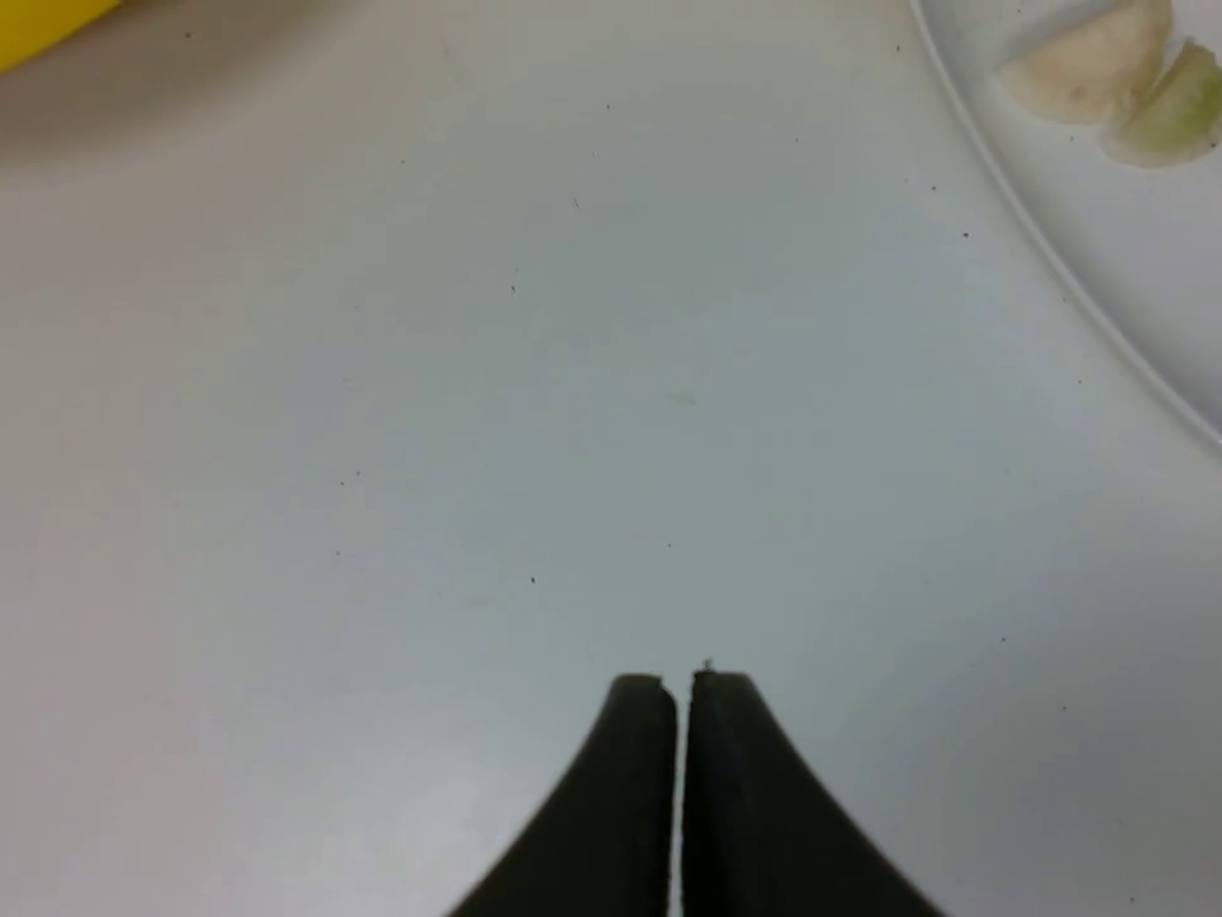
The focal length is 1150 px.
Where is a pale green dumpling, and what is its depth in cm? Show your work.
Location: (1174, 131)
Opposite edges: (1142, 165), (1221, 69)
Apparent span = sqrt((1221 - 1142)^2 + (165 - 69)^2) = 124 px
Physical span: about 4.0 cm
Depth = focal length * physical span / apparent span = 1150 * 4.0 / 124 = 37.1 cm
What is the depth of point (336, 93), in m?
0.376
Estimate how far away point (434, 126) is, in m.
0.372
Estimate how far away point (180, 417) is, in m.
0.347
